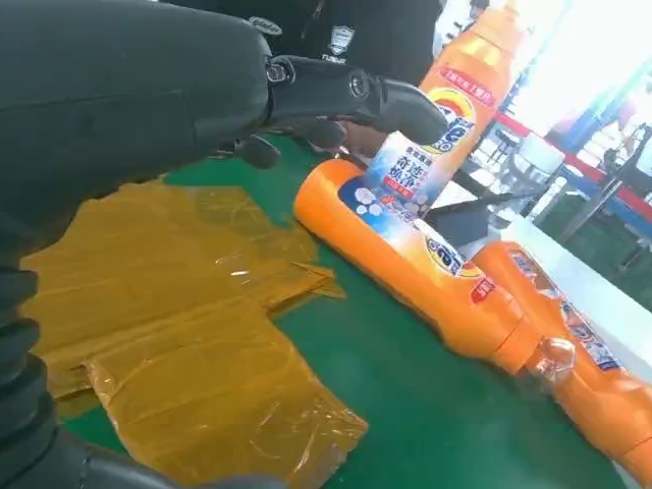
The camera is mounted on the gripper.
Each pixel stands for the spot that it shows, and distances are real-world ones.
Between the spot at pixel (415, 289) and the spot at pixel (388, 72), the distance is 0.57 m.
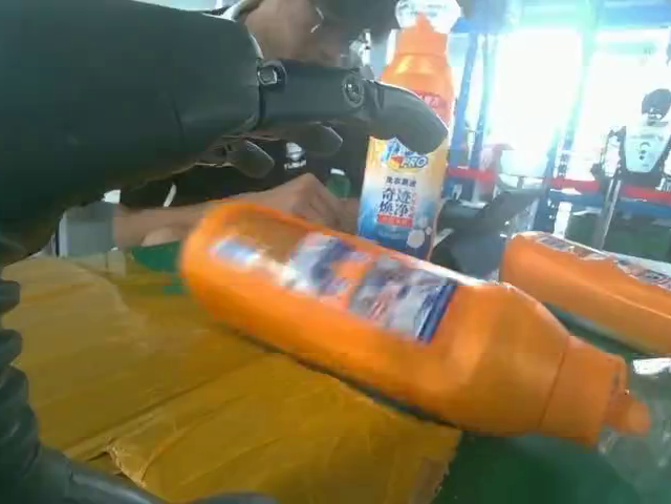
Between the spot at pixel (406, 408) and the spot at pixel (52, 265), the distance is 0.35 m.
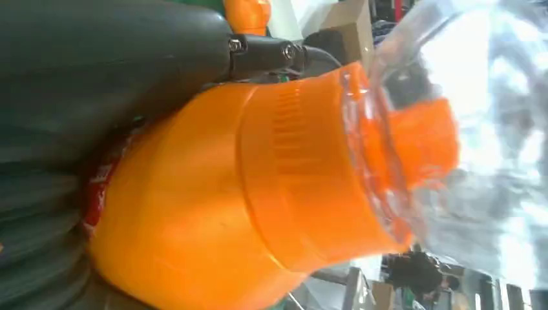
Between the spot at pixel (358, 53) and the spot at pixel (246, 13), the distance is 0.46 m.
